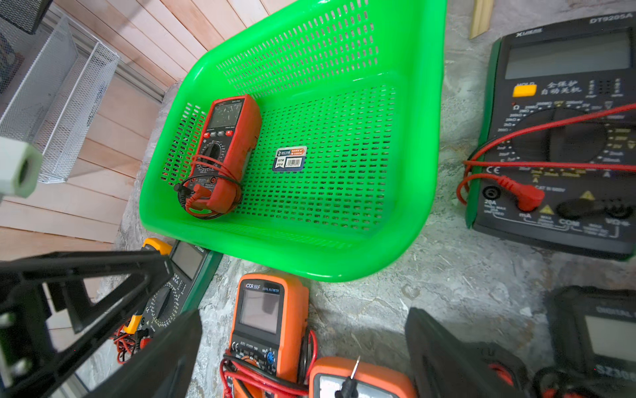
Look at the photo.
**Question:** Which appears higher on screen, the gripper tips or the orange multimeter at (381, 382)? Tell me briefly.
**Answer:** The gripper tips are higher in the picture.

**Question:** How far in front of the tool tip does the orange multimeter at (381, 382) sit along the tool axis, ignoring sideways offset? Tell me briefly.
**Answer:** 23 millimetres along the approach axis.

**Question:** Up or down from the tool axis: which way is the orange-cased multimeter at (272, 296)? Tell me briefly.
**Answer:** You'd move down.

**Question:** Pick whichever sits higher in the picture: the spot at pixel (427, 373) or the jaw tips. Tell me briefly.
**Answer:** The jaw tips are higher in the picture.

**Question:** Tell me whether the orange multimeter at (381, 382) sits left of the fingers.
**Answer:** No.

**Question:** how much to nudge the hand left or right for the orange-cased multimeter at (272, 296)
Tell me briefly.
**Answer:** Roughly 33 millimetres left for the orange-cased multimeter at (272, 296).

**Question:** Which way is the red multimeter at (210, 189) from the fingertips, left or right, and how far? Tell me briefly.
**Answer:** Maybe 131 millimetres left.

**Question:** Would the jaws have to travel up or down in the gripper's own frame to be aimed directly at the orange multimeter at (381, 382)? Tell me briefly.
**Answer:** Go down.

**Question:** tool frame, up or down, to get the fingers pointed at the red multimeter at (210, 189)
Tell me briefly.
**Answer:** The gripper should go down.

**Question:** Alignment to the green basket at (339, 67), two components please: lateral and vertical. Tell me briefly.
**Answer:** That's 42 millimetres right and 99 millimetres up.

